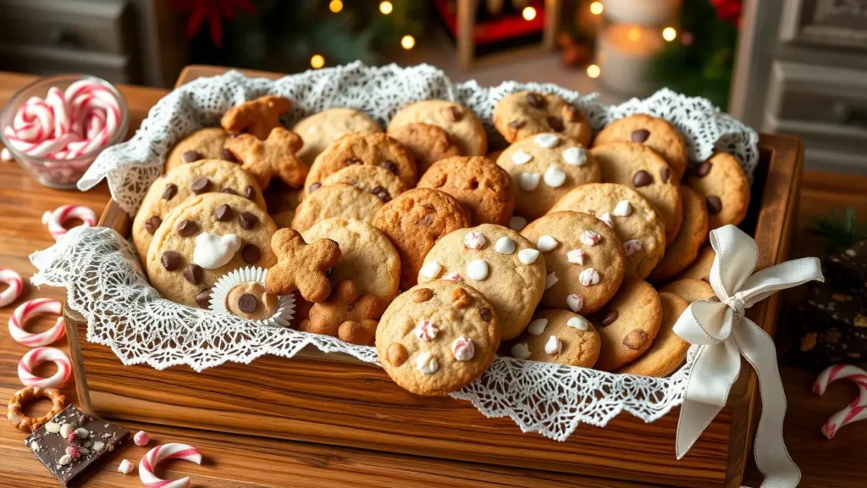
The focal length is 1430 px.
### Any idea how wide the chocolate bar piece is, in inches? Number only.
1.8

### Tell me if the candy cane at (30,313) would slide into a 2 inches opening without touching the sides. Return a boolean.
true

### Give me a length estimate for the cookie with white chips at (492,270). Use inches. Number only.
2.7

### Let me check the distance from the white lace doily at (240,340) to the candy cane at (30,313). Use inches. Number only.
7.7

